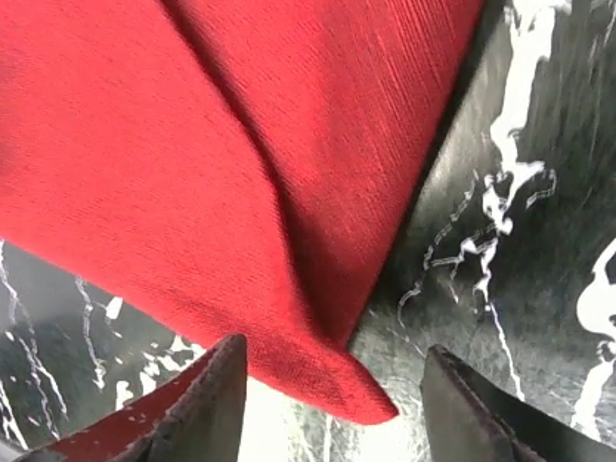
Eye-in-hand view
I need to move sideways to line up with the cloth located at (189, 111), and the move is 3.8cm left.
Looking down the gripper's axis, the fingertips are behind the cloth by 5.7cm.
